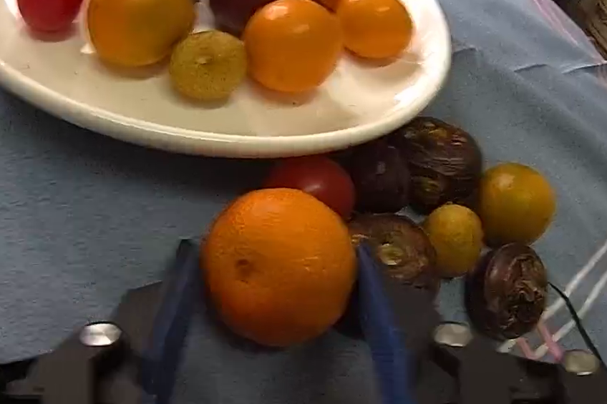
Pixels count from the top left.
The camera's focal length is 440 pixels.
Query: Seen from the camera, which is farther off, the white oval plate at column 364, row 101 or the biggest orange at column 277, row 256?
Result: It would be the white oval plate.
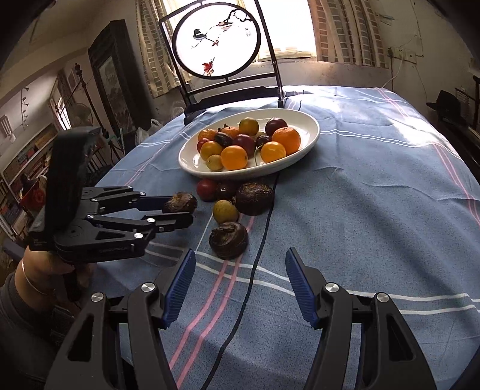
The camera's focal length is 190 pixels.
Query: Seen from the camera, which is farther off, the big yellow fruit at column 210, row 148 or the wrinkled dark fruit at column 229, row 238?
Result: It would be the big yellow fruit.
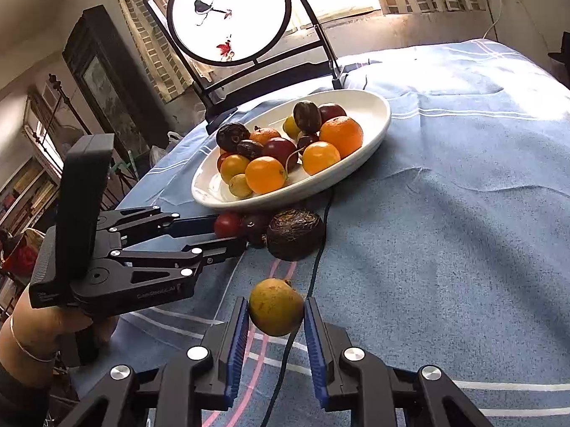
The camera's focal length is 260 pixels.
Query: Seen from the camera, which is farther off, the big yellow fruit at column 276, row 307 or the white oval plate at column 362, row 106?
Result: It would be the white oval plate.
